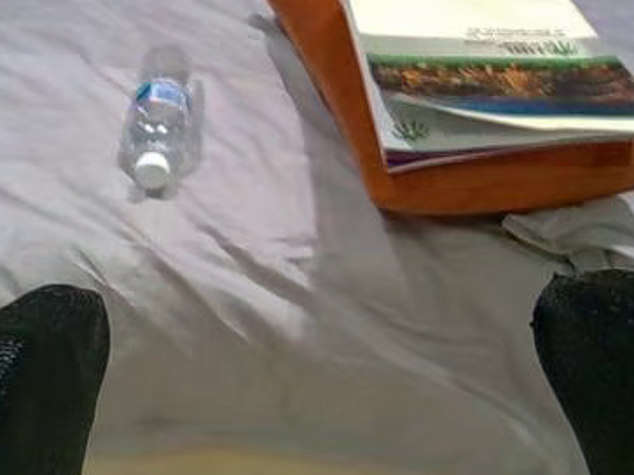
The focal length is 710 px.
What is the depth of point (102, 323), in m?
0.10
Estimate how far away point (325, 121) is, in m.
0.68
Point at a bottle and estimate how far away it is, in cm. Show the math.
Location: (161, 126)
Edges: (128, 117), (196, 122)
Size in the image = sqrt((196 - 128)**2 + (122 - 117)**2) = 68 px
Physical size ~ 6.1 cm
Distance from the camera = focal length * physical size / size in the image = 710 * 6.1 / 68 = 63.7 cm
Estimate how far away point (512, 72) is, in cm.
51.4
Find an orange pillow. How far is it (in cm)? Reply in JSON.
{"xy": [561, 175], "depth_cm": 49.8}
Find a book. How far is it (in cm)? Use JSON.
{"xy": [482, 61], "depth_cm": 52.4}
